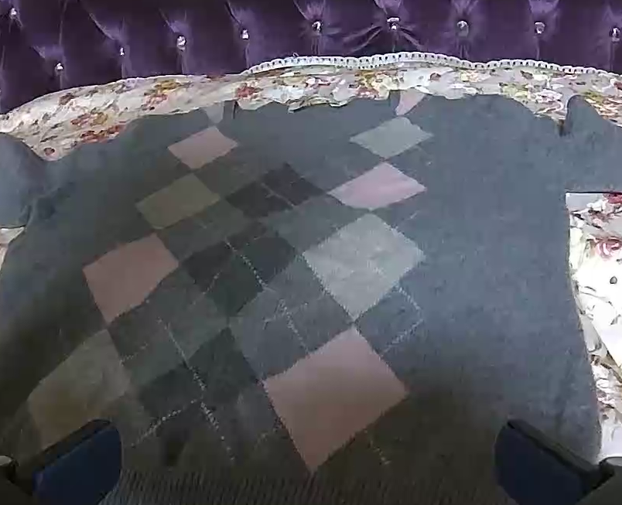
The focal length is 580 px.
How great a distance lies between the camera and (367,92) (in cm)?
56.4

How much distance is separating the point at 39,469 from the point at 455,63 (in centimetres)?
62.6

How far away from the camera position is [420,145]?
0.44 metres

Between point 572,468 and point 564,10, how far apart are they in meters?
0.65

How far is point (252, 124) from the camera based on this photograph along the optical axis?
1.676 feet

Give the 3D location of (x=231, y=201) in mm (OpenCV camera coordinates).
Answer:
(-54, -35, 393)

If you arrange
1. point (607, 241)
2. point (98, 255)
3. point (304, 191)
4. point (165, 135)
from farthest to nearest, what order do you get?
1. point (165, 135)
2. point (304, 191)
3. point (98, 255)
4. point (607, 241)

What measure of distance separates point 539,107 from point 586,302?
0.936 ft

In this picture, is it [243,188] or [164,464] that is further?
[243,188]

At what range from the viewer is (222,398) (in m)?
0.24

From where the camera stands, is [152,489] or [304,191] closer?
[152,489]

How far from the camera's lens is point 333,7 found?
65.3 centimetres

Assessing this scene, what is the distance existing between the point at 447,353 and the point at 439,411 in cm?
3.5

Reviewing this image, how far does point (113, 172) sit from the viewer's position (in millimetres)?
458

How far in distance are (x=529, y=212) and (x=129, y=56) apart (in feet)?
1.96

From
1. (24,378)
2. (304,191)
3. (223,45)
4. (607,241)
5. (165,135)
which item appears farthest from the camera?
(223,45)

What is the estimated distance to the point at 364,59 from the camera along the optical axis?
0.65 meters

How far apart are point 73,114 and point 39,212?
0.27 meters

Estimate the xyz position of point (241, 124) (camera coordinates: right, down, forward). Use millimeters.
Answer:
(-62, -117, 514)

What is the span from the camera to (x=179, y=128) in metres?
0.52

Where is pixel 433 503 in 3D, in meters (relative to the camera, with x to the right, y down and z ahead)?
(0.042, 0.086, 0.182)

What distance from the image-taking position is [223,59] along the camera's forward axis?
0.71 metres
